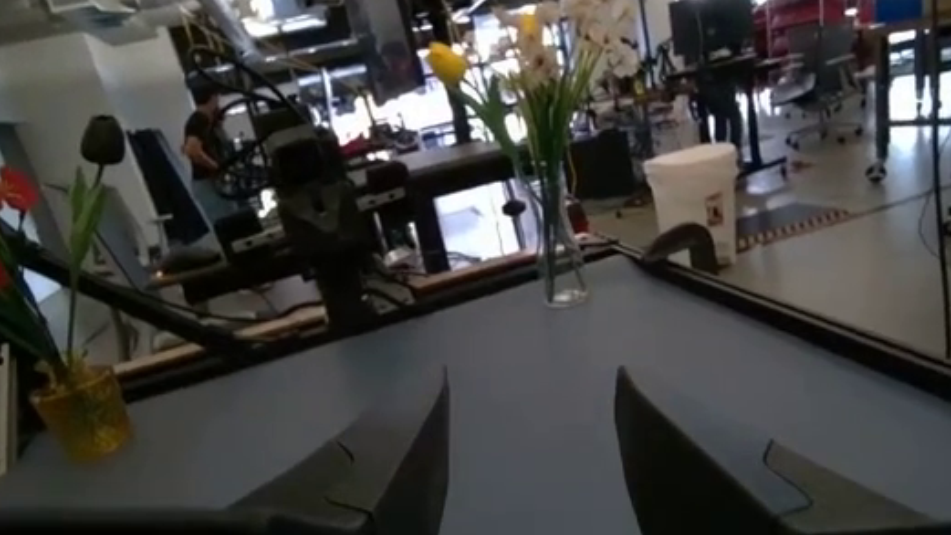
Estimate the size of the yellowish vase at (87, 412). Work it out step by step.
Actual size ≈ 8.3 cm
Edges: (68, 379), (110, 453)
Size in the image = √((110 − 68)² + (453 − 379)²) = 85 px
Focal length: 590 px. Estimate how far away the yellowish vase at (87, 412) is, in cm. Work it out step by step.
Depth = focal length × actual size ÷ size in the image = 590 × 8.3 ÷ 85 = 57.6 cm
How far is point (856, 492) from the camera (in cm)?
6.2
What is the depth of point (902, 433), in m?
0.356
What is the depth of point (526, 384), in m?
0.523
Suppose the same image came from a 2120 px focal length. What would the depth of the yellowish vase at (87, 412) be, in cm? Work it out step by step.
Depth = focal length × actual size ÷ size in the image = 2120 × 8.3 ÷ 85 = 207.0 cm
